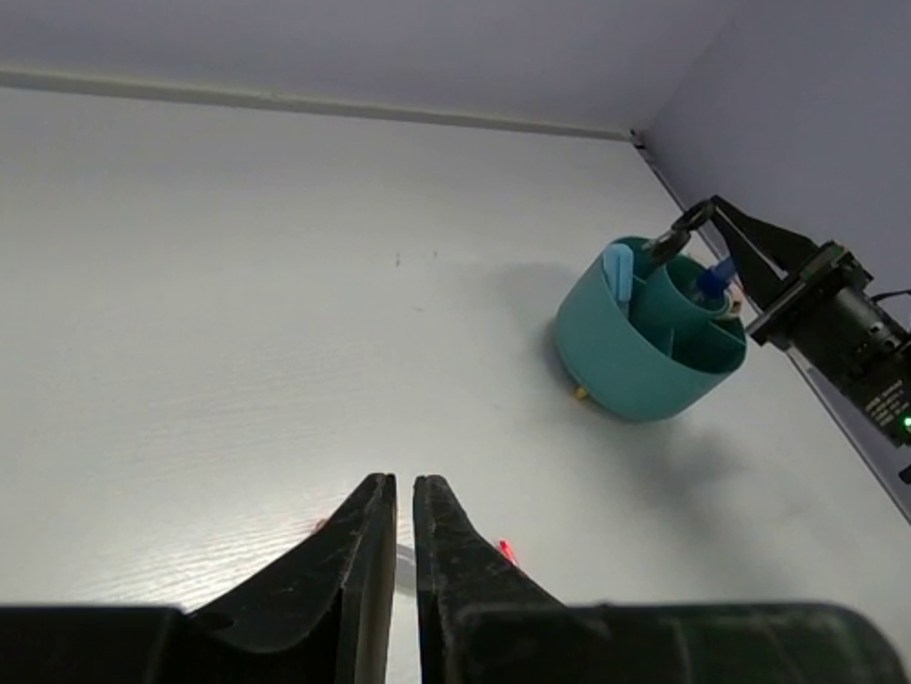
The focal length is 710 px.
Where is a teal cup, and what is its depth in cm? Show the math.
Pixel: (646, 361)
Edge pixels: (578, 381), (689, 295)
Apparent size = √((689 − 578)² + (381 − 295)²) = 140 px
Real size ≈ 11.0 cm
Depth = focal length × real size / apparent size = 710 × 11.0 / 140 = 55.8 cm
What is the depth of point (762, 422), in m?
0.712
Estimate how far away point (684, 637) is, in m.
0.033
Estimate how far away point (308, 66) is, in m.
0.682
